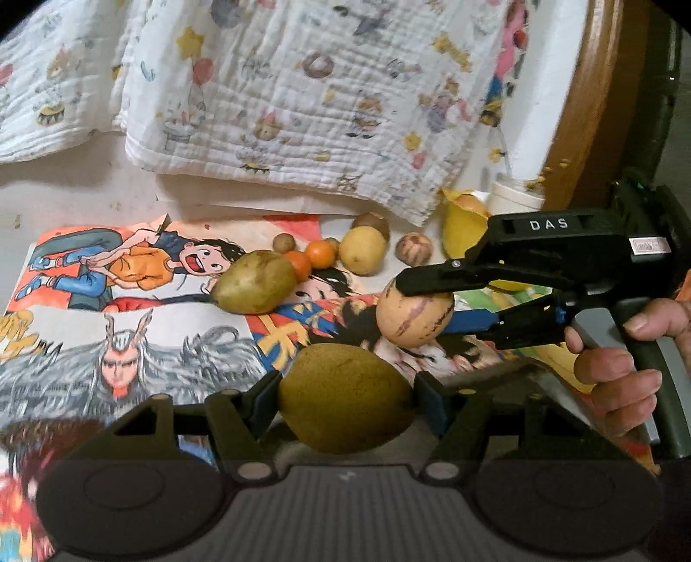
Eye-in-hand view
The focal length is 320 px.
Question: How far is the surface at (546, 445) from where the picture was taken? Tell me briefly.
Answer: The depth of the surface at (546, 445) is 61 mm.

Question: what depth is the surface at (168, 434) at
Use a full sentence.
Answer: Along the camera's viewing axis, the surface at (168, 434) is 67 mm out.

Question: the depth at the surface at (248, 57)? Use a full sentence.
Answer: From the lens, the surface at (248, 57) is about 238 mm away.

Question: How do the surface at (470, 203) and the surface at (171, 338) compare, which is closer to the camera? Use a full sentence.
Answer: Comparing the surface at (470, 203) and the surface at (171, 338), the smaller distance from the camera belongs to the surface at (171, 338).

Question: What distance is the surface at (485, 75) from the camera at? Use a full sentence.
Answer: From the look of it, the surface at (485, 75) is 345 mm from the camera.

Question: How far back from the lens is the surface at (108, 413)? Tell me briefly.
Answer: The surface at (108, 413) is at a depth of 146 mm.

